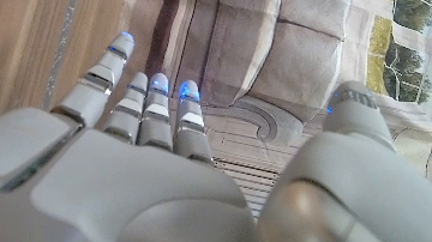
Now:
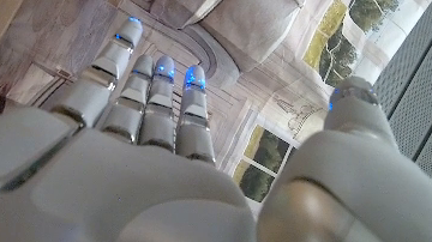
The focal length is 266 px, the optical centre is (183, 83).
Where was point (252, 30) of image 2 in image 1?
[302, 81]
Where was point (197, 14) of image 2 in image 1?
[243, 87]
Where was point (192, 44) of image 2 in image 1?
[247, 114]
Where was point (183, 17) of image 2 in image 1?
[230, 94]
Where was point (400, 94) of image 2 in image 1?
out of view
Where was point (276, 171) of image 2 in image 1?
hidden
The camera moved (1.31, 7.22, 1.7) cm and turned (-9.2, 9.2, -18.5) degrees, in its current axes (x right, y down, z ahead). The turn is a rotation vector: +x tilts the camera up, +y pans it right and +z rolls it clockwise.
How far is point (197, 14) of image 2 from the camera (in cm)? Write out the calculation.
In image 1: (243, 87)
Lens distortion: small, but non-square pixels can throw off triangulation
Depth: about 52.7 cm
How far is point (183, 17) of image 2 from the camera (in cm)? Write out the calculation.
In image 1: (230, 94)
Lens distortion: small, but non-square pixels can throw off triangulation
Depth: about 53.0 cm
